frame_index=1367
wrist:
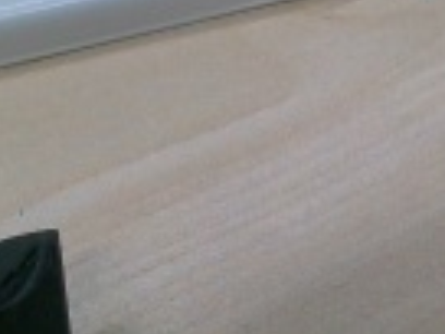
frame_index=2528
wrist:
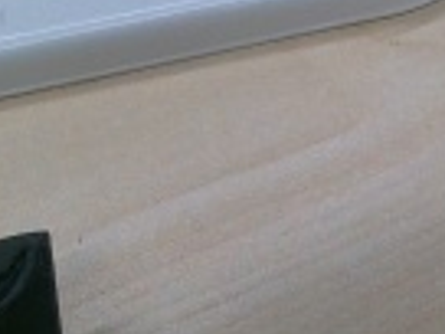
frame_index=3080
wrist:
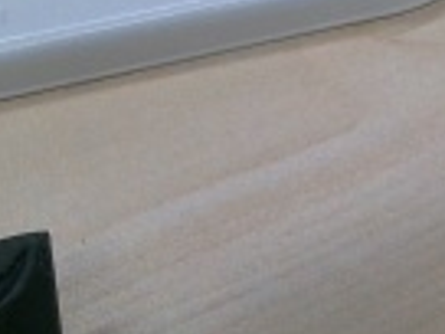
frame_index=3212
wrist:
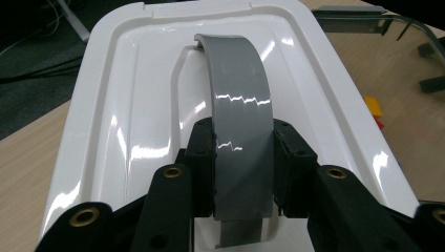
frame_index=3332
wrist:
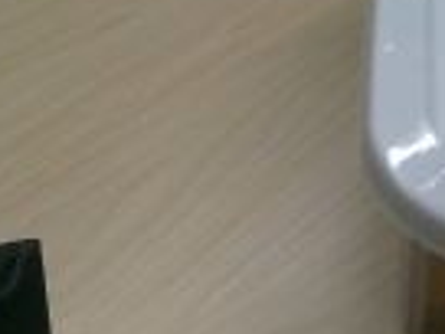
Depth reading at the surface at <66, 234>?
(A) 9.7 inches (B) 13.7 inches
B
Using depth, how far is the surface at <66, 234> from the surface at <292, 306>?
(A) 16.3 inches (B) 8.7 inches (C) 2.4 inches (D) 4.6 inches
D
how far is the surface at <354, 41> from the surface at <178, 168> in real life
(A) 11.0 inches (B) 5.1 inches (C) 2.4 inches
B
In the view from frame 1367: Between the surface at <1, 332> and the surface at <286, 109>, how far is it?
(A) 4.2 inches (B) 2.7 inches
B
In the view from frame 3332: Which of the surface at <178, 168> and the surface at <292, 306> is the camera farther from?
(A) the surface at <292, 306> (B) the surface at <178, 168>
B
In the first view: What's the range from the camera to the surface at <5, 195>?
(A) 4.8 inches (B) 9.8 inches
A
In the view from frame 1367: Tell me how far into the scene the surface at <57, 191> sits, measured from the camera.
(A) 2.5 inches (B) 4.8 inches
B
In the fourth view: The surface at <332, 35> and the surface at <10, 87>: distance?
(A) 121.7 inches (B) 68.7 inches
B
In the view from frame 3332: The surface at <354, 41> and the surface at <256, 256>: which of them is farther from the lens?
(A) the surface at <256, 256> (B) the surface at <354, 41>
B
